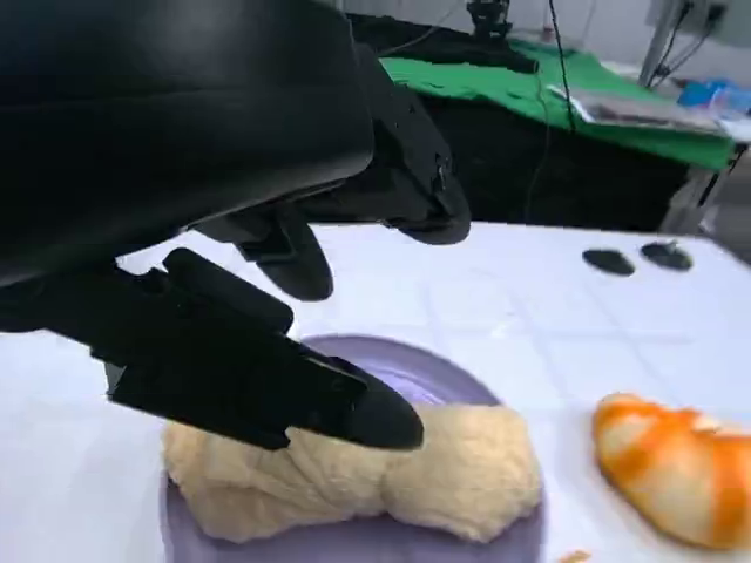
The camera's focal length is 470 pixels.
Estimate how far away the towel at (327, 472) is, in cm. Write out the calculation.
Actual span: about 17.7 cm
Edges: (168, 472), (539, 472)
Span in pixels = 539 - 168 = 371 px
Distance = focal length * actual span / span in pixels = 470 * 17.7 / 371 = 22.4 cm
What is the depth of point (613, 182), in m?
0.826
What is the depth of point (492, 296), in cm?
44.6
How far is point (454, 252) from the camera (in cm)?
51.2
